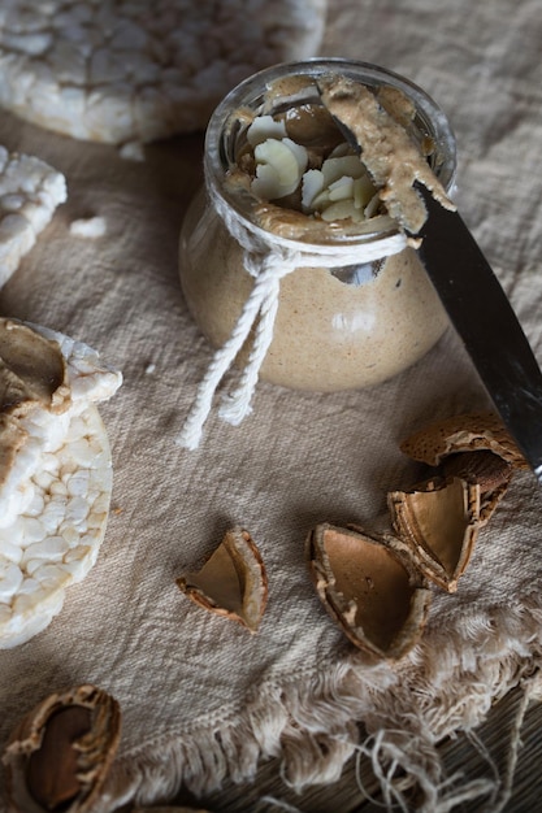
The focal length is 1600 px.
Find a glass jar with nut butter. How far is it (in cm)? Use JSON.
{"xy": [312, 231], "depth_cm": 36.8}
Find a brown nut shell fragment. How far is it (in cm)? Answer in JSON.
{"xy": [369, 588], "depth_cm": 37.8}
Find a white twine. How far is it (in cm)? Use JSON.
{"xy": [263, 309], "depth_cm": 38.2}
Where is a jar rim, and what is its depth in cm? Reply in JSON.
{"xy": [321, 68], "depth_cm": 40.0}
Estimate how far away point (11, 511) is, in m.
0.37
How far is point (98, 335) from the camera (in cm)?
42.9
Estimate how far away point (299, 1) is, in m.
0.48
